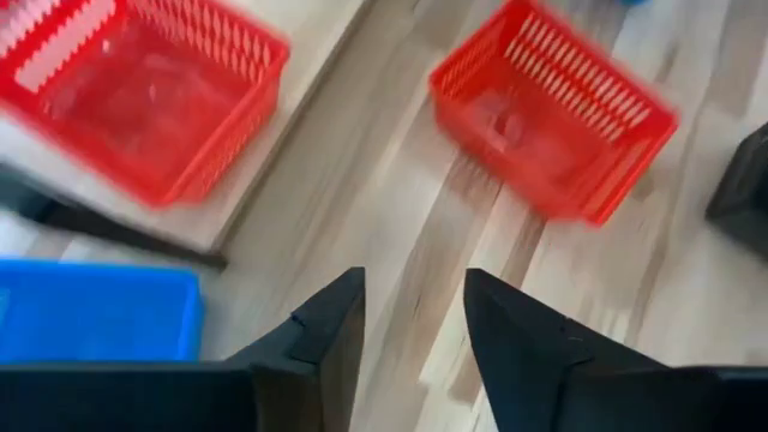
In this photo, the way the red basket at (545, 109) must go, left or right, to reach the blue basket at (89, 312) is left.
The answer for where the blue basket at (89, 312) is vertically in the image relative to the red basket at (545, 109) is down.
